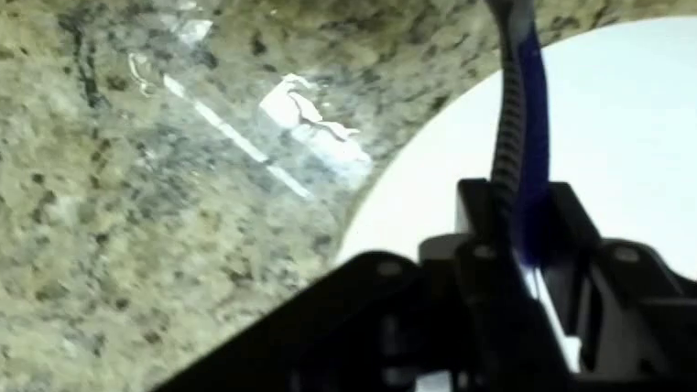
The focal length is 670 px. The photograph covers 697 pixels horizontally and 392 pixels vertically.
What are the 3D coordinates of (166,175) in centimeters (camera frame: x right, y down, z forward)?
(-7.0, -0.8, 26.5)

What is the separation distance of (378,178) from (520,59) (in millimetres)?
132

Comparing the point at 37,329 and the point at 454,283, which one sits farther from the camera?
the point at 37,329

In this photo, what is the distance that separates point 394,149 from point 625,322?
0.567ft

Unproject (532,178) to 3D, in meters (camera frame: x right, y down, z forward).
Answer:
(0.041, -0.004, 0.148)

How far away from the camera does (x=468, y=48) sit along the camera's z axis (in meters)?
0.259

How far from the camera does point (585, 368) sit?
13.0 cm

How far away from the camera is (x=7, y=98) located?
247 mm

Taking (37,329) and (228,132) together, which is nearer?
(228,132)

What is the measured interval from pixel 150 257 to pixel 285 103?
0.083 meters

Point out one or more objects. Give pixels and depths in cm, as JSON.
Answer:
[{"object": "desk", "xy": [45, 210], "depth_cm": 26.5}, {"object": "shaving stick", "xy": [525, 109], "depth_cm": 14.8}, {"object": "sink", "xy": [694, 163], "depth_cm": 29.6}]

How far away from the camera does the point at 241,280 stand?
28.8 centimetres

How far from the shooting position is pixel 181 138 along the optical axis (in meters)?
0.260

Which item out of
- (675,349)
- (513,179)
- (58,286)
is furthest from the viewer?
(58,286)

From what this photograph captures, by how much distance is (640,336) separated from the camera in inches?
3.94

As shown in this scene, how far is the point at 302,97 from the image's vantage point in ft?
0.851

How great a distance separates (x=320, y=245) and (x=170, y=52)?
9.8 centimetres

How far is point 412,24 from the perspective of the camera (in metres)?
0.253
